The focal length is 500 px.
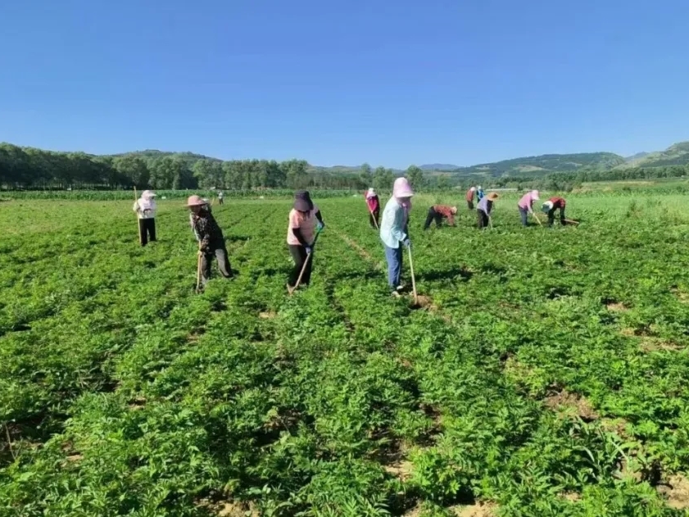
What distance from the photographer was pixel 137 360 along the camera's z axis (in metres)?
6.71

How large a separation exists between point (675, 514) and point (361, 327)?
5144mm

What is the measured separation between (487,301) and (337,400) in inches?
208

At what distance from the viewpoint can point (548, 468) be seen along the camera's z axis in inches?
153

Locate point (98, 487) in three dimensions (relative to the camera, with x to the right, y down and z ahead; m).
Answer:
(-1.83, 1.72, 3.82)

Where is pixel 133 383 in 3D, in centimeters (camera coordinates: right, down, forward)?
(-256, 152, 619)

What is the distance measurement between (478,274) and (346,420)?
805 cm

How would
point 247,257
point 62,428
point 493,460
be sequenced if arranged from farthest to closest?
point 247,257
point 62,428
point 493,460

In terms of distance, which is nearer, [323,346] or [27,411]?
[27,411]

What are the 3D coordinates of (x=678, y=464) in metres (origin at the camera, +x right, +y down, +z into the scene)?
(2.70, 1.67, 3.88)

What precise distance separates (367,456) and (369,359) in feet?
7.09

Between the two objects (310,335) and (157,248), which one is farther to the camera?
(157,248)

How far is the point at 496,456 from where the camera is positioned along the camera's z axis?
13.2ft

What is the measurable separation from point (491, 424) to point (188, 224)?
27.6 m

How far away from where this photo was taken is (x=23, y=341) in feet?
25.5

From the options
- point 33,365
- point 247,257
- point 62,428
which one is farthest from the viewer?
point 247,257

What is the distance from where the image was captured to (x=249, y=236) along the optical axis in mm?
23656

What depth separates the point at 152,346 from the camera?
7278 mm

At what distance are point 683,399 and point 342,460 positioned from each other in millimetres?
3543

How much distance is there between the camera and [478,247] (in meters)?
16.7

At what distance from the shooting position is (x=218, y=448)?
14.8ft

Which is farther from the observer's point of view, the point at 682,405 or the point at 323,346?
the point at 323,346

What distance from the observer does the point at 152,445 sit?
4.38m
